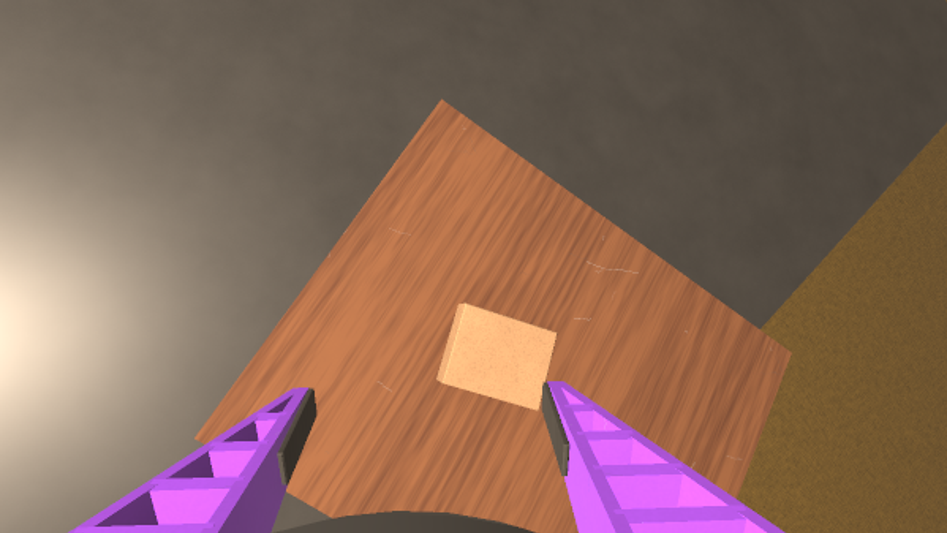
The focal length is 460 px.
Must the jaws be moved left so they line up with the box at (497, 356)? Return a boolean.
False

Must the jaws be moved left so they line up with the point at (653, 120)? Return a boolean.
False

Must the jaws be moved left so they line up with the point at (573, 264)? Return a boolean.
False

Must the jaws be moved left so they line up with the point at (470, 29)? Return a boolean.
False

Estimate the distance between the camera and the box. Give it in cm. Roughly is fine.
37 cm.

